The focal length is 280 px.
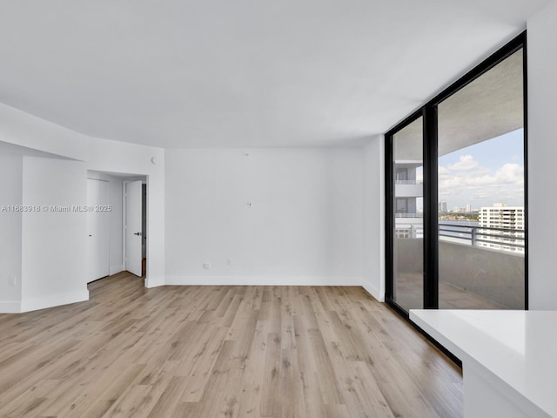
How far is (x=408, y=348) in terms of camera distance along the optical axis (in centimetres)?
289

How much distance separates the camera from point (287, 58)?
88.0 inches

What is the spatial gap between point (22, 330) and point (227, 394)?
2.88 m

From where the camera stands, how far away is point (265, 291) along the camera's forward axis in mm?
4969

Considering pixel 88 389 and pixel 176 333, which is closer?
pixel 88 389

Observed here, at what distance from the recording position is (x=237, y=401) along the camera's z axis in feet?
6.84

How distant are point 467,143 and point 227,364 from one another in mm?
3007

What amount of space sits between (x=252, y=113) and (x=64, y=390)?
3204mm

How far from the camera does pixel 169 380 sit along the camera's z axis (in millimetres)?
2338

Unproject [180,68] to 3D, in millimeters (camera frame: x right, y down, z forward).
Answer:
(-828, -1188, 2389)

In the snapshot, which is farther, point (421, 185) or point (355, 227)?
point (355, 227)

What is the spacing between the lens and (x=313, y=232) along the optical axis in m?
5.39

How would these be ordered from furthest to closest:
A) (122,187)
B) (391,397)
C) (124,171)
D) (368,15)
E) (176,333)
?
(122,187) > (124,171) > (176,333) > (391,397) > (368,15)

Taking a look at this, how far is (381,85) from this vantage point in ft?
8.96

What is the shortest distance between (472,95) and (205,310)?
401cm

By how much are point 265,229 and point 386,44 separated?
152 inches

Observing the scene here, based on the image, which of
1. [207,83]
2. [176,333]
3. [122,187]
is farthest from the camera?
[122,187]

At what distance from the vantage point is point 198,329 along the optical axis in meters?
3.37

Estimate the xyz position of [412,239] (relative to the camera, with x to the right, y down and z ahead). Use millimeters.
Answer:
(1754, 406, 3711)

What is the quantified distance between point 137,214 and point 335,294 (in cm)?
438

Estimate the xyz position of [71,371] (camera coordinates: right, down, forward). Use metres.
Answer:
(-1.82, 1.43, 2.48)

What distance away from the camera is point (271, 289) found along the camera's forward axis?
508cm
